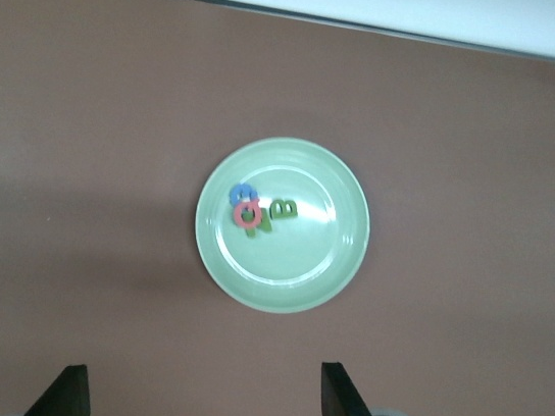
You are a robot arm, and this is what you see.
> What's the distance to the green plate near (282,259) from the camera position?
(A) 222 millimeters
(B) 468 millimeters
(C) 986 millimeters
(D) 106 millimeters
(B) 468 millimeters
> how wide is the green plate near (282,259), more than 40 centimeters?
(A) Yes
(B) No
(B) No
